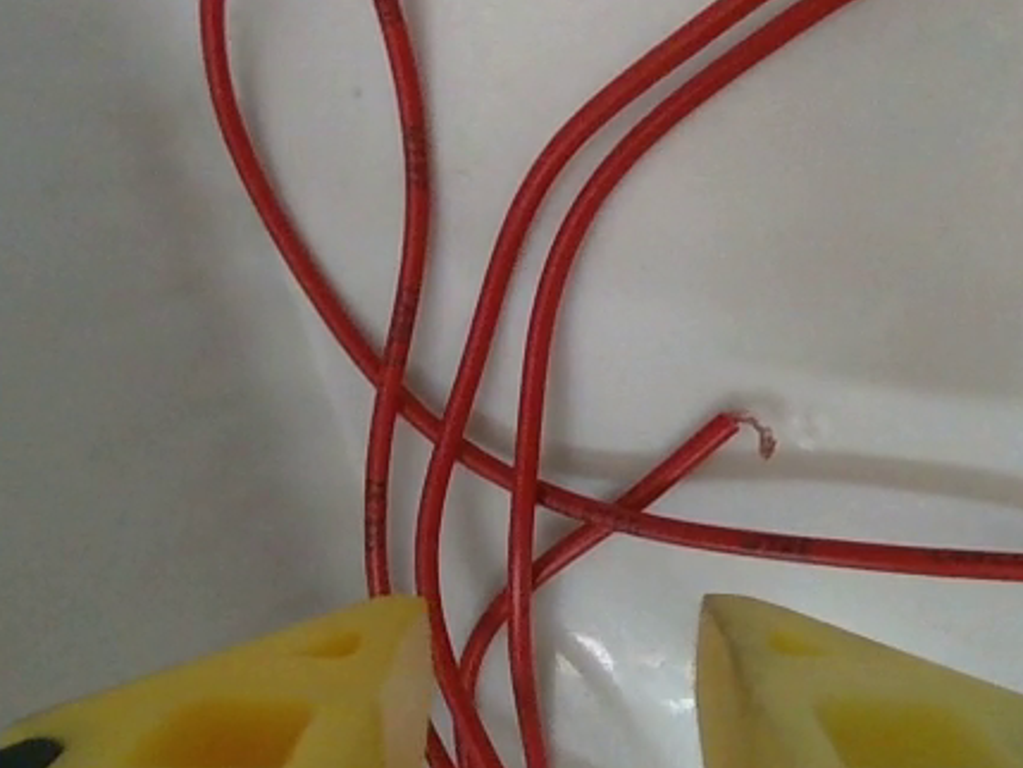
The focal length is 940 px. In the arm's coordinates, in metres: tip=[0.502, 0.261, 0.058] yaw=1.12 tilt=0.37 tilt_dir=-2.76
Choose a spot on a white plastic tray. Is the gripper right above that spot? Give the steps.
White plastic tray: pixel (997, 230)
Spot straight below the gripper: (625, 522)
Error right in the image ~ 0.041 m
Error up in the image ~ 0.040 m
Image right, in the arm's axes = (cos(yaw), sin(yaw)) = (cos(1.12), sin(1.12)) = (0.436, 0.900)
Image up, in the arm's axes = (-sin(yaw), cos(yaw)) = (-0.900, 0.436)
Move = error right * image right + error up * image up = 0.041 * (0.436, 0.900) + 0.040 * (-0.900, 0.436) = (-0.018, 0.054) m
Target = tip + move = (0.502, 0.261) + (-0.018, 0.054) = (0.484, 0.315) m
Distance to move = sqrt((-0.018)**2 + 0.054**2) = 0.057 m
Lined up (within 0.02 m)? 0.057 >= 0.02, so no
